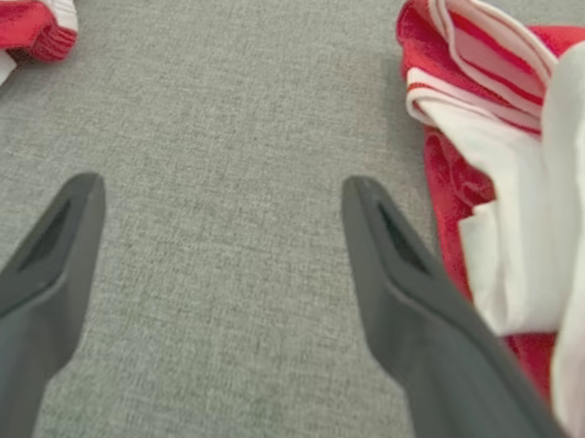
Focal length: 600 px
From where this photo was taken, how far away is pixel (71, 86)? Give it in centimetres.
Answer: about 21.6 cm
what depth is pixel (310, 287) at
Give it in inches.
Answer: about 6.9 in
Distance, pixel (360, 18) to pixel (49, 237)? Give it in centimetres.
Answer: about 22.0 cm
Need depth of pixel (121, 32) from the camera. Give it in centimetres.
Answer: about 24.3 cm
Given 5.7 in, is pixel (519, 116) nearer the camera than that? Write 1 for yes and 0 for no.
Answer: 0
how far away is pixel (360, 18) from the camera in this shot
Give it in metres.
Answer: about 0.274 m
